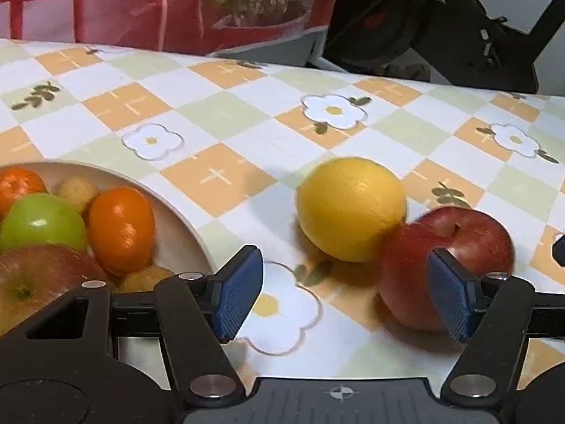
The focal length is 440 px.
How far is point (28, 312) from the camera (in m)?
0.11
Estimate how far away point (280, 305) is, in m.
0.21
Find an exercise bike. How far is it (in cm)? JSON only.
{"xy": [385, 12], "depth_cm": 130.5}
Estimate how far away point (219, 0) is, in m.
0.94
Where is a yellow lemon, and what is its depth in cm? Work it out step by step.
Pixel: (349, 201)
Endpoints: (317, 245), (381, 166)
Size in the image = sqrt((381 - 317)**2 + (245 - 166)**2) = 102 px
Real size ~ 5.4 cm
Depth = focal length * real size / size in the image = 440 * 5.4 / 102 = 23.3 cm
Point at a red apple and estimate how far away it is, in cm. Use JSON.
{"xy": [467, 233], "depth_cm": 19.8}
